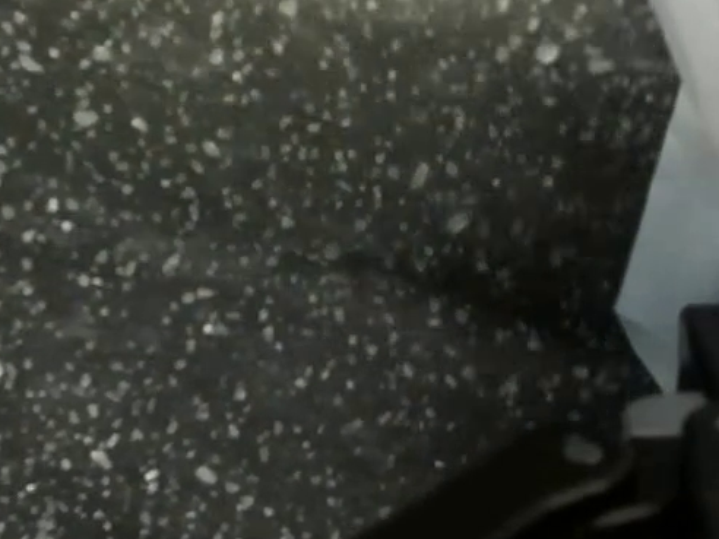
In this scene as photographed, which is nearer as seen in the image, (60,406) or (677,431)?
(677,431)

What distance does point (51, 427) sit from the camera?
0.206 meters

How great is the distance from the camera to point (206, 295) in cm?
19.4

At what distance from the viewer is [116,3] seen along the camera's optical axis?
7.22 inches

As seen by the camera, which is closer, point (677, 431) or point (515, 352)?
point (677, 431)

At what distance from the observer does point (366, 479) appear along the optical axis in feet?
0.648

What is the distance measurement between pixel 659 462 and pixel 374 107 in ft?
0.267

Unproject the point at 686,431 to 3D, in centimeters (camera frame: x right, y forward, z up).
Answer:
(3.9, 12.4, -1.9)

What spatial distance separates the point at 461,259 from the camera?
0.603ft

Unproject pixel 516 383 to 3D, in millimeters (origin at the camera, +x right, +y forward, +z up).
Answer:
(28, 188, -20)

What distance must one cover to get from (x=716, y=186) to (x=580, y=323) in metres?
0.035

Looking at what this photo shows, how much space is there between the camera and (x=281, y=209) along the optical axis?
187 mm

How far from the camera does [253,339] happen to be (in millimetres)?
194

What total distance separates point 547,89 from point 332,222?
43 mm

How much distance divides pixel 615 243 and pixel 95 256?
90 millimetres

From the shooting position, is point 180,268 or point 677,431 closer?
point 677,431

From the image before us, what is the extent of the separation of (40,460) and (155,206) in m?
0.053

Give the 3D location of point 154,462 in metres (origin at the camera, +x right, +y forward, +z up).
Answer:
(-0.036, 0.204, -0.035)

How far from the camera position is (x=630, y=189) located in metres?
0.175

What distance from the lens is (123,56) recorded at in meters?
0.185
